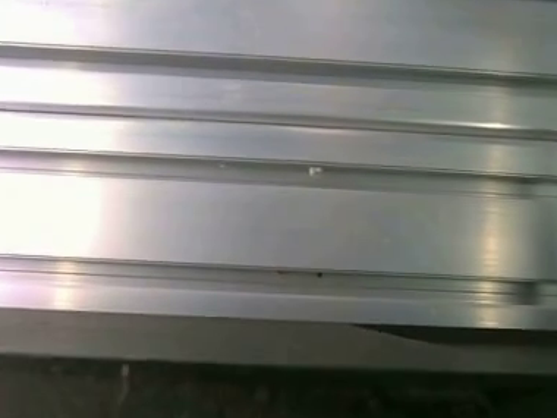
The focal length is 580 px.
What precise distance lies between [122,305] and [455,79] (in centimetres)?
15.4

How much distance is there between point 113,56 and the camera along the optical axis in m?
0.229

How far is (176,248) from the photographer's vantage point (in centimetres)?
22.2

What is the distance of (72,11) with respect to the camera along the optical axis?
0.761ft

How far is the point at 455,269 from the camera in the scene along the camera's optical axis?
220 mm

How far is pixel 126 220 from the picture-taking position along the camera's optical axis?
22.3cm

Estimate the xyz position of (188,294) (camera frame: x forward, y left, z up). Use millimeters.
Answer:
(219, 34, -32)

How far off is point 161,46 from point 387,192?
10.3cm

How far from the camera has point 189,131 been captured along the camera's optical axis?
22.6 cm

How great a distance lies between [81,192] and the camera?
224mm

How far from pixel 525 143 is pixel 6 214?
20.1 centimetres

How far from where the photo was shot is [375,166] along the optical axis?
22.3 centimetres

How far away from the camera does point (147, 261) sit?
0.221 metres

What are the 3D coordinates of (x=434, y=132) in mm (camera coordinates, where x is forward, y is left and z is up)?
(227, -61, 30)

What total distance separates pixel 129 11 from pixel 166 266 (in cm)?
9.9

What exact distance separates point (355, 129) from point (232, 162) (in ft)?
0.161

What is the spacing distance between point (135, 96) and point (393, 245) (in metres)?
0.114

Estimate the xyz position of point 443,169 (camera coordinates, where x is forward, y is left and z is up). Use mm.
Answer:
(225, -64, 15)
